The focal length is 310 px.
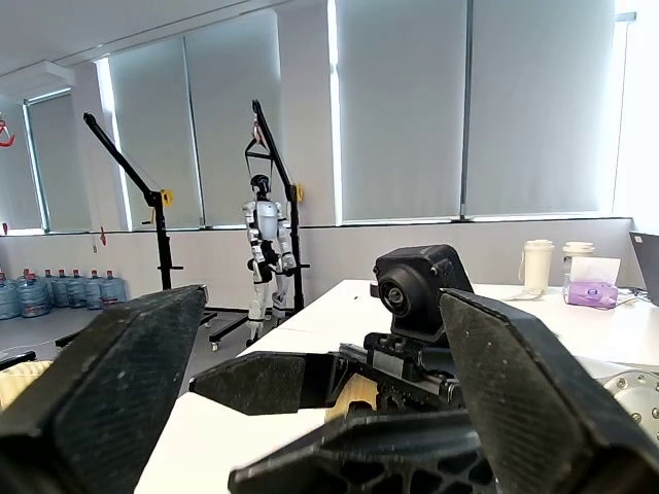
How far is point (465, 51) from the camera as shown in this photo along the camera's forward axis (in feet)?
6.817

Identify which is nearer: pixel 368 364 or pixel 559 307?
pixel 368 364

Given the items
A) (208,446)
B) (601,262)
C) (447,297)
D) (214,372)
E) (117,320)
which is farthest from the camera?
(601,262)

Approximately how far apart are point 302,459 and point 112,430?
4.1 cm

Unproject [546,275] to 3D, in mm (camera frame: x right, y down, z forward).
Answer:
(654, 16, 946)

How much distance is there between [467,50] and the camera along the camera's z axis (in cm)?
207.7

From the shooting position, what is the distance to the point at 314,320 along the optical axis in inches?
31.35

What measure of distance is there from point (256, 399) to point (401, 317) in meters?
0.081

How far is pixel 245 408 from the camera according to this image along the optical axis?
14.4cm

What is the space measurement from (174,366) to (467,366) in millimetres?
73

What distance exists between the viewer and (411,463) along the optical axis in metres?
0.077

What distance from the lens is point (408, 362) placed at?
0.152m

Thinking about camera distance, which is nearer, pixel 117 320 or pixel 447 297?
pixel 117 320

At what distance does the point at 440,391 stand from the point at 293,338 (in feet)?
1.923

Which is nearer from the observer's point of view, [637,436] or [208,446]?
[637,436]

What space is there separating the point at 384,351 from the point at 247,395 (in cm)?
7.0

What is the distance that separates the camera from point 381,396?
0.153 m

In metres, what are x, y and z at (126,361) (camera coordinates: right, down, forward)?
(-0.040, 0.018, 0.061)

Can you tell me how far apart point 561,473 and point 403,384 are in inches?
4.01

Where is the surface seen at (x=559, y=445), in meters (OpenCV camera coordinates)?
(0.037, 0.028, 0.050)

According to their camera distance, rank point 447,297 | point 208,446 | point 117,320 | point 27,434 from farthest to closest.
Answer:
1. point 208,446
2. point 447,297
3. point 117,320
4. point 27,434

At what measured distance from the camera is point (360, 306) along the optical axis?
0.887 metres

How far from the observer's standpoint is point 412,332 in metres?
0.161
